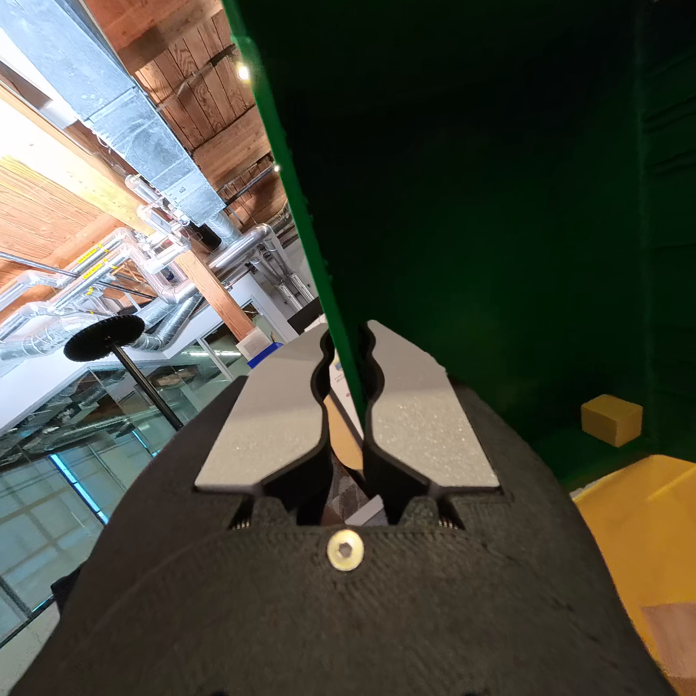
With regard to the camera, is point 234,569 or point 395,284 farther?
point 395,284

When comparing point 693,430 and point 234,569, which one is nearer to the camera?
point 234,569

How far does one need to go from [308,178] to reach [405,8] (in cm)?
7.2

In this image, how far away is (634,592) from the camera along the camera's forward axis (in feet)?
0.721

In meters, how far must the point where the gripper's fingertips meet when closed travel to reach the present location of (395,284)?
0.051

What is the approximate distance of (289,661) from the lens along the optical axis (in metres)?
0.038

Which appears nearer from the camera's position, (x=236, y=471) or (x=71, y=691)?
(x=71, y=691)

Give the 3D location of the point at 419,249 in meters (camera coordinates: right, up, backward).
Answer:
(0.043, 0.059, -0.174)

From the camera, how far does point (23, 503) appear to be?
4471 mm

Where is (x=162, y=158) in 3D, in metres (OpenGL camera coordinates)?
(-1.140, 1.167, -1.796)

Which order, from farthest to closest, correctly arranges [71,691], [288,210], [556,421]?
[288,210], [556,421], [71,691]

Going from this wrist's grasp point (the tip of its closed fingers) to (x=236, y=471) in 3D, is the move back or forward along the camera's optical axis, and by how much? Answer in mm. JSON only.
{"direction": "back", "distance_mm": 78}

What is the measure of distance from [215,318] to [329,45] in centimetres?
438.4

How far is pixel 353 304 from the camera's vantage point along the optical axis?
0.556ft

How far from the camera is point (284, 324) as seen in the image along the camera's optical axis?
4.154 metres

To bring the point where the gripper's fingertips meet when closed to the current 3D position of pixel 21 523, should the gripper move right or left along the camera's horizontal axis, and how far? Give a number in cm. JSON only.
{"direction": "left", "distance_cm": 477.7}

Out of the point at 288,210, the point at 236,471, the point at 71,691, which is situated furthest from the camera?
the point at 288,210

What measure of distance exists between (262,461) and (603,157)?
23.7 cm

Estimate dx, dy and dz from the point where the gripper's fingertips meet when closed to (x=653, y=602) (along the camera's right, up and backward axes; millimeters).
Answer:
(227, -200, -75)

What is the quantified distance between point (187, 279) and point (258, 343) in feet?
6.078

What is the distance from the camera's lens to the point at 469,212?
174mm

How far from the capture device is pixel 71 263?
2891mm

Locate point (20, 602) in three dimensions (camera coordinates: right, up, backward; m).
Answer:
(-4.104, -3.187, -3.659)

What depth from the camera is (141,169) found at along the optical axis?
1.767 meters

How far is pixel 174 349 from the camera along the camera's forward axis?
4098 millimetres

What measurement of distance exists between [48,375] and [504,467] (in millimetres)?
3956

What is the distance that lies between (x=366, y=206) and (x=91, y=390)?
5406 mm
